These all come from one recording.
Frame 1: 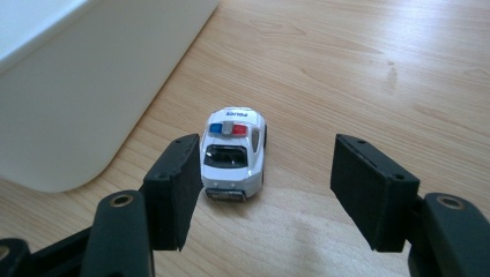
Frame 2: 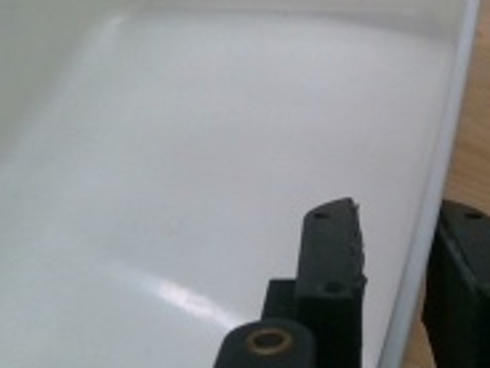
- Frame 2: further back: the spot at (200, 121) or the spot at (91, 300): The spot at (200, 121).
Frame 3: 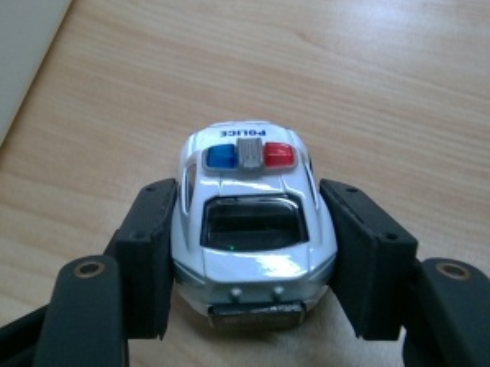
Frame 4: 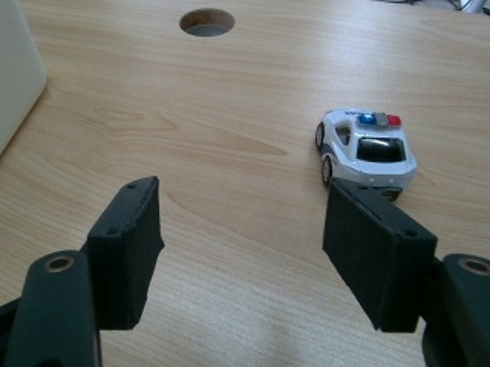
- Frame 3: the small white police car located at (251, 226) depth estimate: 8 cm.
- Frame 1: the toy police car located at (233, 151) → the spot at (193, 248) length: 6 cm.
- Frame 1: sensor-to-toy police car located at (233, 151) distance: 14 cm.
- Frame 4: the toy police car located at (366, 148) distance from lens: 17 cm.
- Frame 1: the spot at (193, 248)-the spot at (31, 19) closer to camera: The spot at (193, 248).
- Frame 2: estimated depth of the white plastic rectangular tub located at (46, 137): 27 cm.
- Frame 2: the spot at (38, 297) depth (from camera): 22 cm.
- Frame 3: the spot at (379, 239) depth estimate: 7 cm.
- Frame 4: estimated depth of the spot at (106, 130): 21 cm.
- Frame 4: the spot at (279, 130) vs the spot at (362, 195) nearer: The spot at (362, 195).
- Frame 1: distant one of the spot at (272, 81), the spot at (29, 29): The spot at (29, 29).
